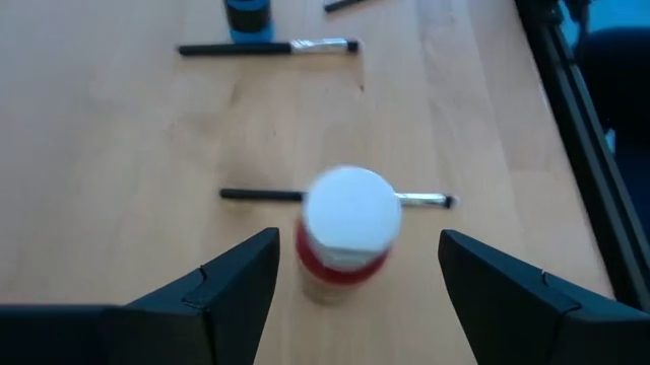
Suppose the white cap at (x=350, y=207) and the blue bottle at (x=251, y=20) swapped positions. From the camera's view, which side of the blue bottle at (x=251, y=20) would the white cap at (x=350, y=207) sit on, right or left? -> Left
In the camera image, which one lacks the other on its right side: the white cap at (x=350, y=207) or the blue bottle at (x=251, y=20)? -> The white cap
By the rule that equal-sized things look smaller with distance, which of two equal-sized objects at these positions would seem smallest, the blue bottle at (x=251, y=20) or the white cap at (x=350, y=207)? -> The blue bottle
